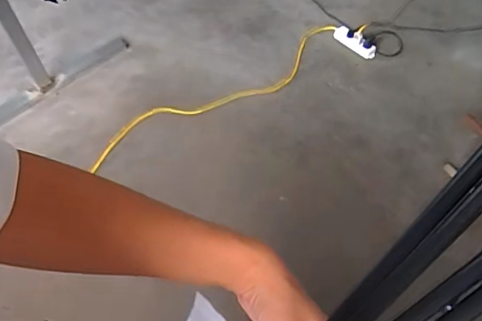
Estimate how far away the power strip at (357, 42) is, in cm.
183.9
